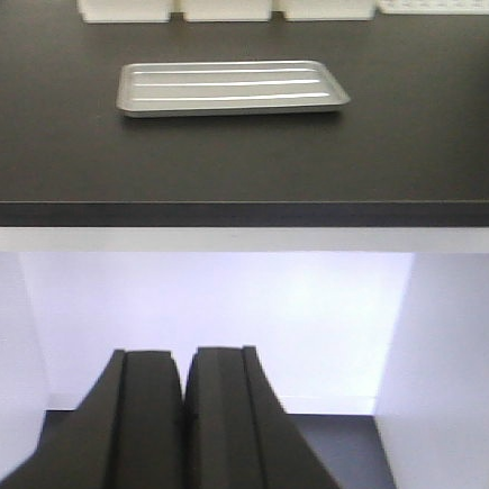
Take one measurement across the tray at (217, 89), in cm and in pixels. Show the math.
True size ≈ 24.4 cm
Edges: (117, 91), (341, 87)
Apparent size = √((341 - 117)² + (91 - 87)²) = 224 px
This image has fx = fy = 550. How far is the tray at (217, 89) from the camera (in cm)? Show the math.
Depth = focal length · true size / apparent size = 550 · 24.4 / 224 = 59.9 cm
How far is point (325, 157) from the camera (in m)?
0.491
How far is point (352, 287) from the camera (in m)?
1.017
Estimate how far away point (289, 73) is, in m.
0.655
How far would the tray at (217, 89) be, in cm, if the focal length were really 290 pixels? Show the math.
Depth = focal length · true size / apparent size = 290 · 24.4 / 224 = 31.6 cm
